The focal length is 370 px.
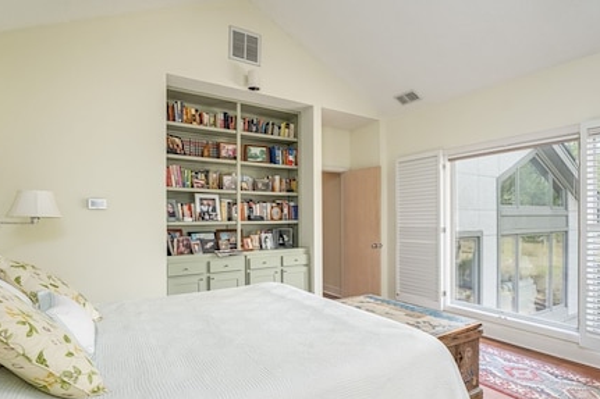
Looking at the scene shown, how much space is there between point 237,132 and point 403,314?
108 inches

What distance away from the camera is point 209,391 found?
1.20m

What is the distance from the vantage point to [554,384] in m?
2.52

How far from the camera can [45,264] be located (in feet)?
10.3

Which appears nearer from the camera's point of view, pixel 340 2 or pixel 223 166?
pixel 340 2

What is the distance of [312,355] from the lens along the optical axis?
4.87 ft

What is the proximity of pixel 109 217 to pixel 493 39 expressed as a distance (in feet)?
12.1

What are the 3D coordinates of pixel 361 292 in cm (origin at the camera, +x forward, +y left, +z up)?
(509, -88, -132)

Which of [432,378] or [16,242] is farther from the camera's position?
[16,242]

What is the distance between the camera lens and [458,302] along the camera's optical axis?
4.20m

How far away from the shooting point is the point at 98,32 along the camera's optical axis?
135 inches

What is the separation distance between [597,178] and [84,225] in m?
4.25

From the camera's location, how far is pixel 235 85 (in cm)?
396

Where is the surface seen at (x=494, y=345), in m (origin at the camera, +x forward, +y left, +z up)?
(3.37, -1.92, -1.43)

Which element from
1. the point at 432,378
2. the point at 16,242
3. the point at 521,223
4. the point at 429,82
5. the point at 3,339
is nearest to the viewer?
the point at 3,339

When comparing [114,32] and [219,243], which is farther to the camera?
[219,243]

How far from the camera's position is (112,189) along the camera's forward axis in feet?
11.1

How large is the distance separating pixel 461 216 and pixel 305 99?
2.43 metres

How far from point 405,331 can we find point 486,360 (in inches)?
72.2

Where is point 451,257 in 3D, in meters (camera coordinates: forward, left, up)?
(4.21, -1.82, -0.70)

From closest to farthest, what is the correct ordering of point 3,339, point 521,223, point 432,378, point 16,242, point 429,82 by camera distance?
point 3,339
point 432,378
point 16,242
point 429,82
point 521,223

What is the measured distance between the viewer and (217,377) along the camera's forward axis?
4.29 ft

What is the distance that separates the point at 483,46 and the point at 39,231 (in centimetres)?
407
